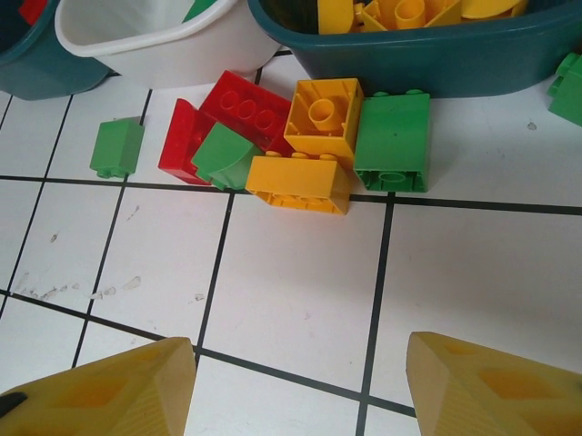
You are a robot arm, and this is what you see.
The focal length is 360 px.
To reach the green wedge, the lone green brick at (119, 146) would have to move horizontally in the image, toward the right.
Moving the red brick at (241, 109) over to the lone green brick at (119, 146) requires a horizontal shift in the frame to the left.
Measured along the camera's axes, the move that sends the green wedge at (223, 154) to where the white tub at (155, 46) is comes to 4 cm left, 7 cm up and 1 cm forward.
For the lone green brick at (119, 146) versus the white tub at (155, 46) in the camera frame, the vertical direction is down.
